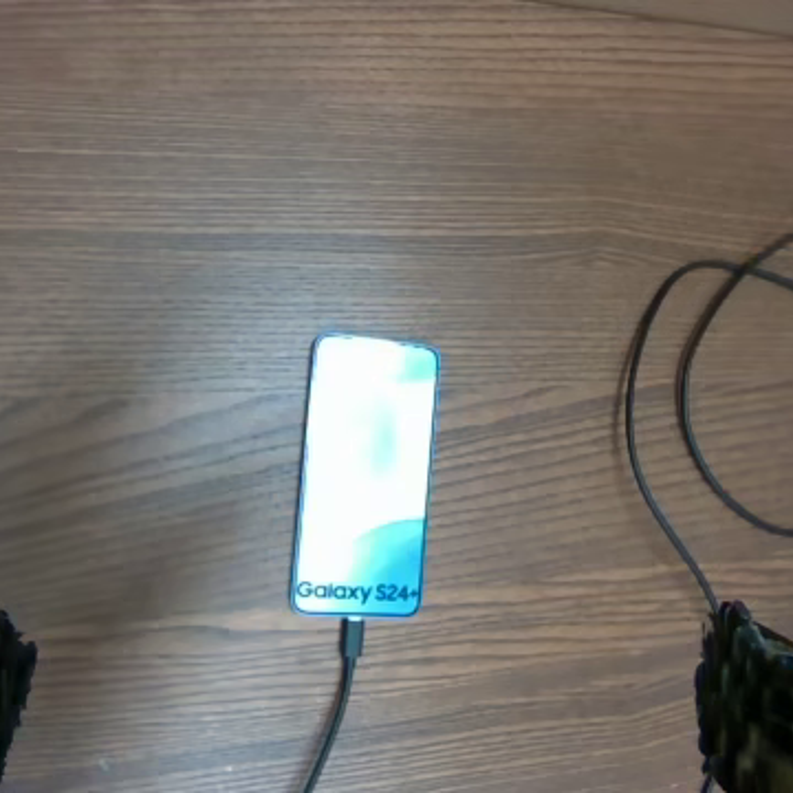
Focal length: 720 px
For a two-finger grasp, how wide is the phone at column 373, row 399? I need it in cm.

7.3

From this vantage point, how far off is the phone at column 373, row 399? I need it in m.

0.416

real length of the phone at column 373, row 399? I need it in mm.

158

